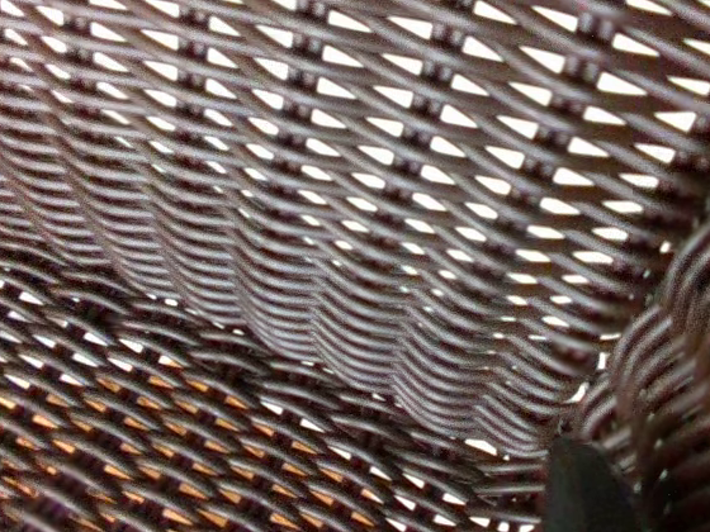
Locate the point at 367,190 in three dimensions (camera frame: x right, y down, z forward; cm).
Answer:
(0.3, -1.9, 18.9)

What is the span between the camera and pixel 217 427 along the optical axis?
9.24 inches

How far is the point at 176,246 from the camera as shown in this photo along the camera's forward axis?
22.2 centimetres

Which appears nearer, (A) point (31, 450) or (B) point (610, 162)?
(B) point (610, 162)

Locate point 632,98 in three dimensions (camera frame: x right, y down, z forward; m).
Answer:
(0.054, -0.033, 0.154)

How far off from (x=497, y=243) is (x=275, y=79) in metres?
0.065

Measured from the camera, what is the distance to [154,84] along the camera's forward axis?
0.192 m

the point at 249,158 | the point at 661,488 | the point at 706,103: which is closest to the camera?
the point at 661,488

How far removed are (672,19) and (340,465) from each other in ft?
0.484

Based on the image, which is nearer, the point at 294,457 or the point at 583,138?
the point at 583,138

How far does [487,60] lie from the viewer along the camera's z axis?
16.2 centimetres

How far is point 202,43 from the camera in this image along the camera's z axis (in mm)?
183

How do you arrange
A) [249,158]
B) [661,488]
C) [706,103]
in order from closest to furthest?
[661,488] < [706,103] < [249,158]

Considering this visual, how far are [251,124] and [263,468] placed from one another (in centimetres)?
10.2

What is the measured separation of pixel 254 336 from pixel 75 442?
6.2cm

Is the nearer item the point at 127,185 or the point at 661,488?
the point at 661,488

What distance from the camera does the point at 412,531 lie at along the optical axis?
0.219m

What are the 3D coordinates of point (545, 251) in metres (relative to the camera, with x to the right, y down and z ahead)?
(0.044, -0.003, 0.180)

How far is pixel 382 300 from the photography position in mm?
204

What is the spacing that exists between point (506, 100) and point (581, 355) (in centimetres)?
6.5

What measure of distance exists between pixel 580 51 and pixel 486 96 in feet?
0.068

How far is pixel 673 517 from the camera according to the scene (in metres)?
0.110

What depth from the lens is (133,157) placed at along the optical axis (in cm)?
20.8
